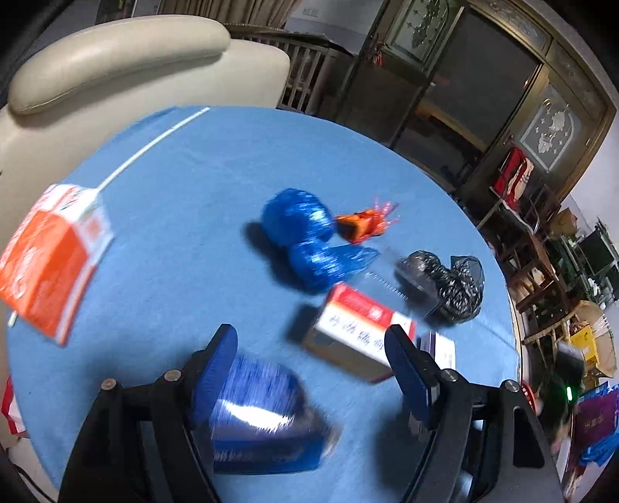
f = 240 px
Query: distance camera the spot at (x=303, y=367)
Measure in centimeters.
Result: 18.7 cm.
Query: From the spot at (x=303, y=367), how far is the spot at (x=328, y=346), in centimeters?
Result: 3.3 cm.
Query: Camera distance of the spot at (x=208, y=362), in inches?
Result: 3.2 in.
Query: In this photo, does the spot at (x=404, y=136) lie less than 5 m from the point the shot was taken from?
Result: Yes.
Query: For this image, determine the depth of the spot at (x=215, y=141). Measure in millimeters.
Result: 352 mm.
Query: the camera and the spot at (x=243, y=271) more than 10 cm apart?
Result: Yes.
